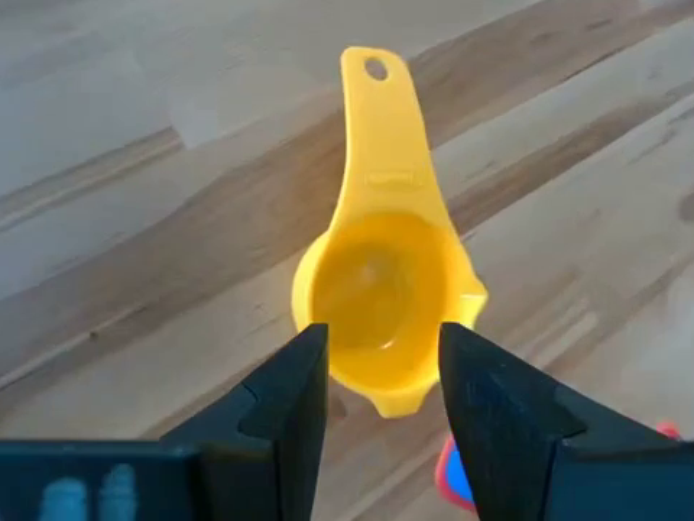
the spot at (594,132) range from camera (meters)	0.267
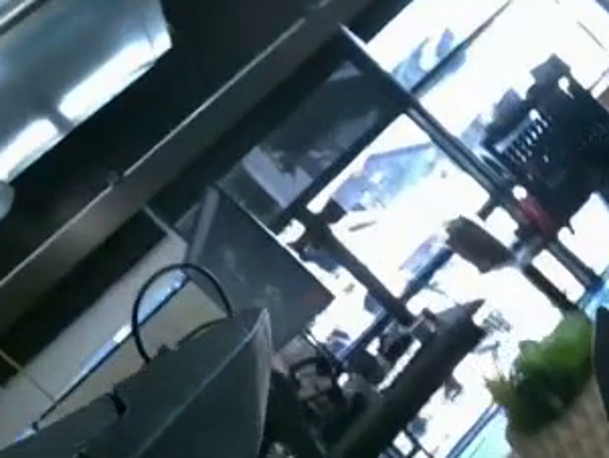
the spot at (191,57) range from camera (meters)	3.682
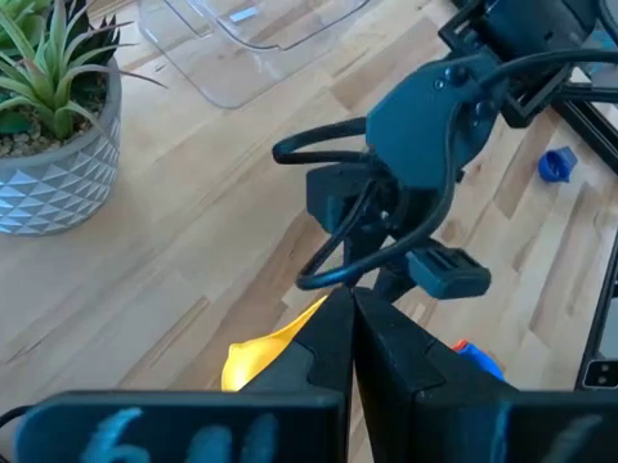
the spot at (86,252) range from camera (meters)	0.350
